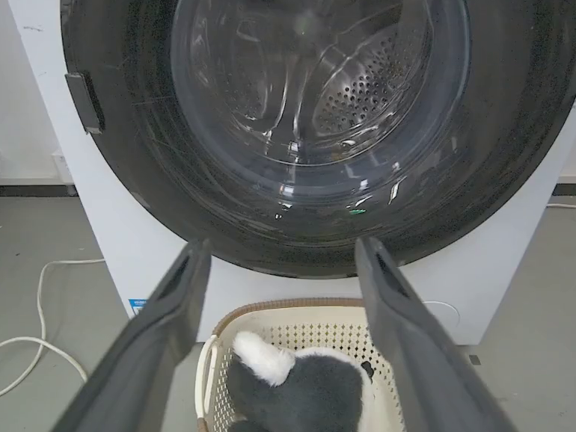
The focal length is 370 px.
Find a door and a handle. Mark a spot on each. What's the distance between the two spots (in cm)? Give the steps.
Door: pixel (513, 118), depth ≈ 35.4 cm
Handle: pixel (84, 102), depth ≈ 35.5 cm
Gap in the image plane ≈ 42.4 cm
Depth gap = 35.5 - 35.4 = 0.1 cm
Distance = √(gap in the image plane² + depth gap²) = √(42.4² + 0.1²) = 42.4 cm
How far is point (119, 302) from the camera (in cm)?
77.0
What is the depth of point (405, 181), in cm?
42.5
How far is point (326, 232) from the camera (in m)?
0.450
